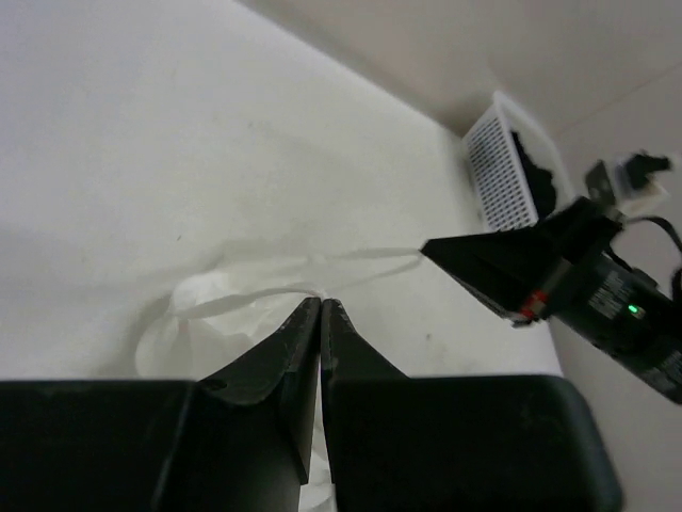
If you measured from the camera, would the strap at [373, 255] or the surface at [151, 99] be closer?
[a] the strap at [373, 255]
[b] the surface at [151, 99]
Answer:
b
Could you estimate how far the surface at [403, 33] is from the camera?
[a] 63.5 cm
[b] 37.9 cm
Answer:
a
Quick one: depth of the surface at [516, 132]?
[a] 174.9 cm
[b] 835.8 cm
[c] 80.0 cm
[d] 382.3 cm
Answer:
c
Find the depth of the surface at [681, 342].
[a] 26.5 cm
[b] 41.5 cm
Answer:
a
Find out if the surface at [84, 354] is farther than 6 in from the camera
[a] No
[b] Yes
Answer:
b
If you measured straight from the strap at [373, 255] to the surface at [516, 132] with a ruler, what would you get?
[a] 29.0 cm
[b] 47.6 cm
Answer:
b
